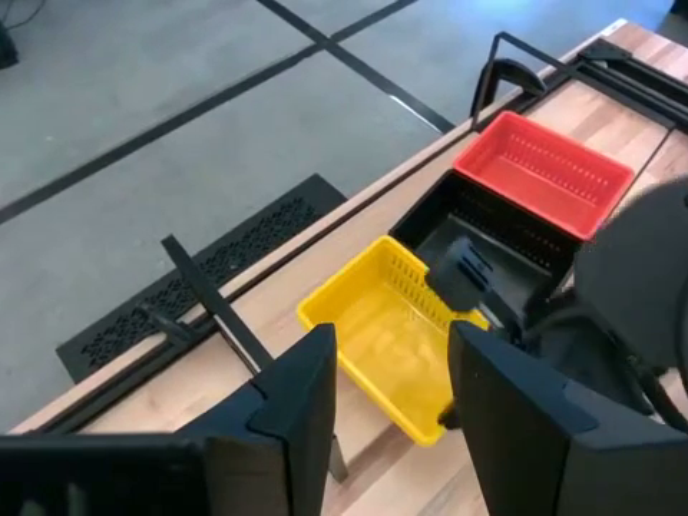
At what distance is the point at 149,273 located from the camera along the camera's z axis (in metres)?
1.562

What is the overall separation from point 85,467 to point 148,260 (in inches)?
66.39

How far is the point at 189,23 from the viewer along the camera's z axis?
2.373m

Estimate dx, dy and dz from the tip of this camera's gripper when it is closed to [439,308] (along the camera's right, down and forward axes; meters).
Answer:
(0.080, 0.029, 0.335)

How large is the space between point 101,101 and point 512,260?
6.956 ft

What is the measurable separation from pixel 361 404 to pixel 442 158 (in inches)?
13.48

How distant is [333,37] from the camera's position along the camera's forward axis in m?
2.271

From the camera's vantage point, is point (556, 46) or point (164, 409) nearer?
point (164, 409)

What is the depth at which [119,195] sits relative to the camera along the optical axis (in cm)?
175.6

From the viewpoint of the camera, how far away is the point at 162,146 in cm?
188.9

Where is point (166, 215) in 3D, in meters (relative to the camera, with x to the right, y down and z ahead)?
(-0.644, -0.154, 1.692)

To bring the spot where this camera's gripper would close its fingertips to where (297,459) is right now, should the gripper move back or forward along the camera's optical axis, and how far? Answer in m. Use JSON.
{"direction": "back", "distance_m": 0.044}

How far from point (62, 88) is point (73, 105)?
148mm

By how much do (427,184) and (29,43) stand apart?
8.471 ft

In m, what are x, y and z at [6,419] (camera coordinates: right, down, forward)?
(-0.959, 0.458, 1.309)

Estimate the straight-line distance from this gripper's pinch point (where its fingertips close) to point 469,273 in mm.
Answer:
183

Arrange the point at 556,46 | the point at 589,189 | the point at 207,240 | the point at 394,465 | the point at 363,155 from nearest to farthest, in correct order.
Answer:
1. the point at 394,465
2. the point at 589,189
3. the point at 207,240
4. the point at 363,155
5. the point at 556,46

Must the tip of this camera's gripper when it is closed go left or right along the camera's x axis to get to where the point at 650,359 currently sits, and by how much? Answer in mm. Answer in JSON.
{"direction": "right", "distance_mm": 105}

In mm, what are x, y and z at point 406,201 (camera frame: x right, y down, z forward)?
(76, -69, 567)

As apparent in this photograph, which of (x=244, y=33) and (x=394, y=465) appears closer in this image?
(x=394, y=465)

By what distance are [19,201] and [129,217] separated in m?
0.453

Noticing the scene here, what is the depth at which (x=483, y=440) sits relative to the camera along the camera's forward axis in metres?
0.085

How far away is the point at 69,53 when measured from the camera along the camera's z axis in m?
2.253

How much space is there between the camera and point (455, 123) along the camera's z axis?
6.261 feet

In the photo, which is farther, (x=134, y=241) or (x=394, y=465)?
(x=134, y=241)

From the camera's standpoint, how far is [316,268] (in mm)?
516

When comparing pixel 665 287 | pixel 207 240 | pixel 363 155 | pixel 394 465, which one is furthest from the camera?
pixel 363 155
